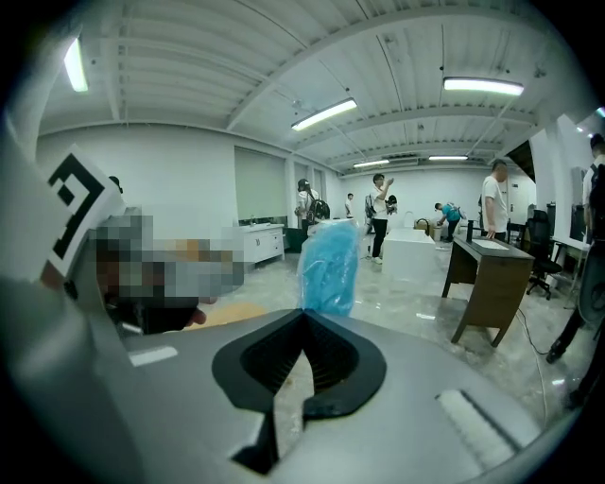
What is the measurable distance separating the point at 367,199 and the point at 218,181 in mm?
2788

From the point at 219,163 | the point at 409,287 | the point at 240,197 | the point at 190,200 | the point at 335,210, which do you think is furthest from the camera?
the point at 335,210

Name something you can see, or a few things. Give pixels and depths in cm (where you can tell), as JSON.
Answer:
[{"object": "dark desk", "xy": [491, 279]}, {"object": "bag", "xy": [327, 265], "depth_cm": 13.3}]

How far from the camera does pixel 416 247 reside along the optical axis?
1.649 metres

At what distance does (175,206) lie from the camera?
68.04 inches

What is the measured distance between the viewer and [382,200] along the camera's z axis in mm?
2361

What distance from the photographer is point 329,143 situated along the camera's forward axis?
3254mm

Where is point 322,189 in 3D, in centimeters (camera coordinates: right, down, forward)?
(60.5, -174.3, 487.9)

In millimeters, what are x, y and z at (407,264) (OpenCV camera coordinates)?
(1449, 364, 1755)

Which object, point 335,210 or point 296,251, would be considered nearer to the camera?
point 296,251

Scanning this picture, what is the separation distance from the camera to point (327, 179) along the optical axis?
15.704 ft

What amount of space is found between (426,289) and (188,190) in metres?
3.740

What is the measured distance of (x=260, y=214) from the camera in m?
3.160

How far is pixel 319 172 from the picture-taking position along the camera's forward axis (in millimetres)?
4735

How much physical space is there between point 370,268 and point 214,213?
9.417ft

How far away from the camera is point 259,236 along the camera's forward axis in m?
2.502

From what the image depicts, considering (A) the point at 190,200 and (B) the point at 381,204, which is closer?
(A) the point at 190,200

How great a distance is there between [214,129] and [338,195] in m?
4.574
